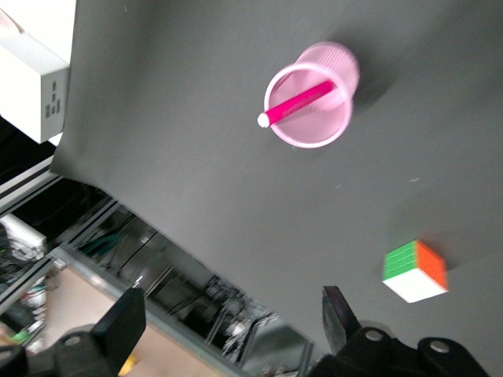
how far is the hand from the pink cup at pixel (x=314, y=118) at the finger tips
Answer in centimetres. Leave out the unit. 27.2
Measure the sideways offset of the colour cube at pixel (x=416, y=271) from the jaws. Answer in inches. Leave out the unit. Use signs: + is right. 9.6
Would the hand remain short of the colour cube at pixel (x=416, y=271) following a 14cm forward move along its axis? Yes
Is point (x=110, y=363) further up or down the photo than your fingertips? Down
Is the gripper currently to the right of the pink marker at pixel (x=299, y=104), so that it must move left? No
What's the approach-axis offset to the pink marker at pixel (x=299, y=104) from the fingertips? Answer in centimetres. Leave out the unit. 16.7
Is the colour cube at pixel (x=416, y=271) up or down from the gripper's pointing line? down
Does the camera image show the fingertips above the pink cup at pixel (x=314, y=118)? No
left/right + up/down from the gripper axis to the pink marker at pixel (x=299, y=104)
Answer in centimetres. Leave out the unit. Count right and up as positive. [5.7, 13.9]
